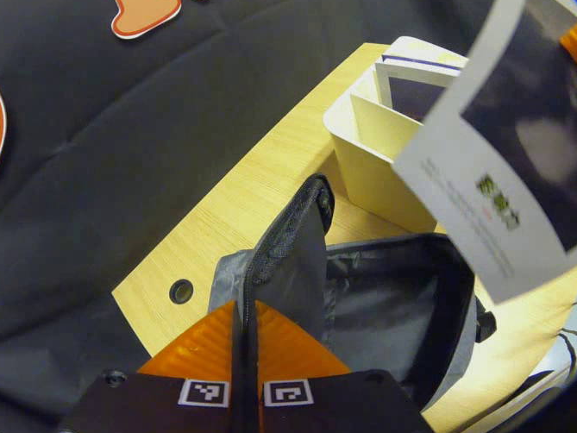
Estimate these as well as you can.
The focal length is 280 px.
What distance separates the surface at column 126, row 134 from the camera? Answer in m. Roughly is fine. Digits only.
0.35

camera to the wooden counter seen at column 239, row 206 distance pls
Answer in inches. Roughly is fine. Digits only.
23

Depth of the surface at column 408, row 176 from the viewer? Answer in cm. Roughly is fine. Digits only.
32

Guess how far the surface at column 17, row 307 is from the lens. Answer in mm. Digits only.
299

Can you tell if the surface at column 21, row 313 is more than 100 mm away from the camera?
yes

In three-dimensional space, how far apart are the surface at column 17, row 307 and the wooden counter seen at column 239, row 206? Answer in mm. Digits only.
534

